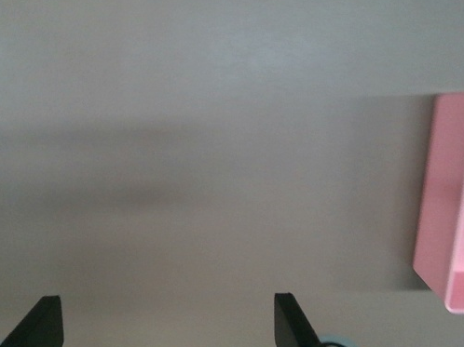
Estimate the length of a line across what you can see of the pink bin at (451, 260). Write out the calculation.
Actual span ≈ 31.5 cm
Edge pixels: (451, 94), (451, 311)
Span in the image = 311 - 94 = 217 px
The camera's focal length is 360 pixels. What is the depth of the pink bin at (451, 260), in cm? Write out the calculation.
Distance from the camera = focal length * actual span / span in the image = 360 * 31.5 / 217 = 52.3 cm
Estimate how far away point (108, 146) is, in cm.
57.1
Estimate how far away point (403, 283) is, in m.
0.615
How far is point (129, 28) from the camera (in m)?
0.532
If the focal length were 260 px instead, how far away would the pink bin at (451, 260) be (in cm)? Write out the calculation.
Distance from the camera = focal length * actual span / span in the image = 260 * 31.5 / 217 = 37.7 cm
